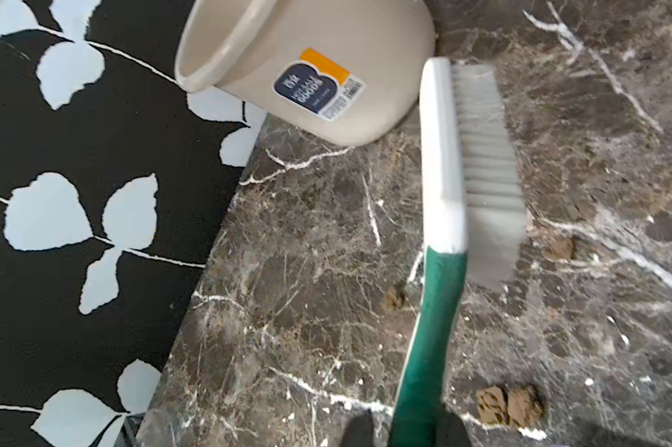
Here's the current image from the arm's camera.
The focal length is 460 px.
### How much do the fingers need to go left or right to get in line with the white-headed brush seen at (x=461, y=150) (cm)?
1.8 centimetres right, more or less.

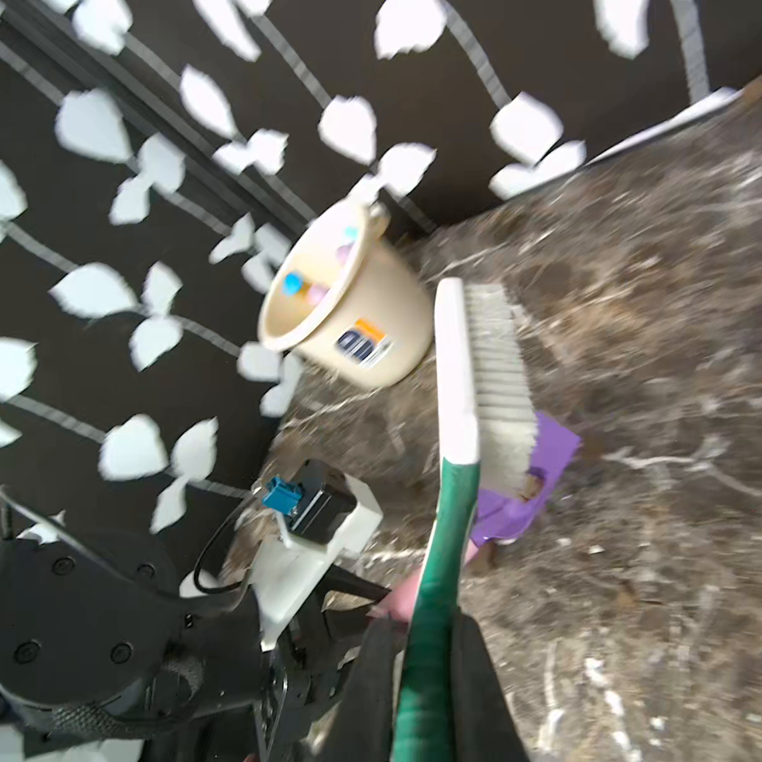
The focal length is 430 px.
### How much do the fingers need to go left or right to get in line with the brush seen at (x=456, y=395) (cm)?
1.1 centimetres right, more or less.

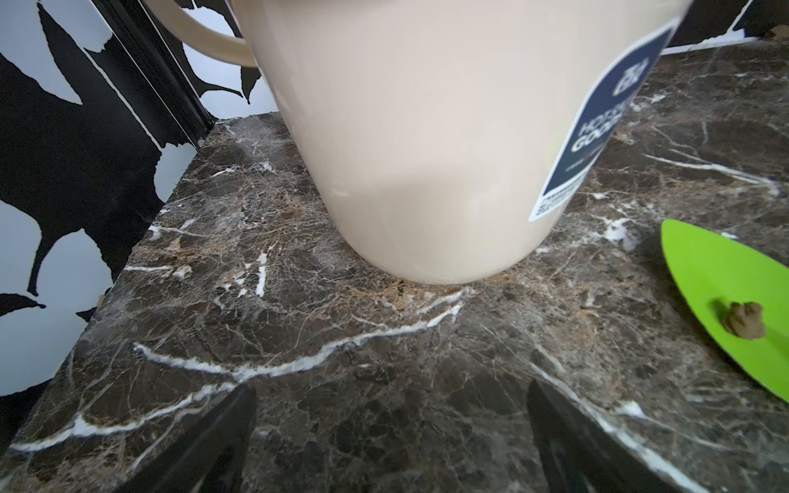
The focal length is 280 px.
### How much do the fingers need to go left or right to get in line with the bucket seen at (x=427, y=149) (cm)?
1.3 centimetres right, more or less.

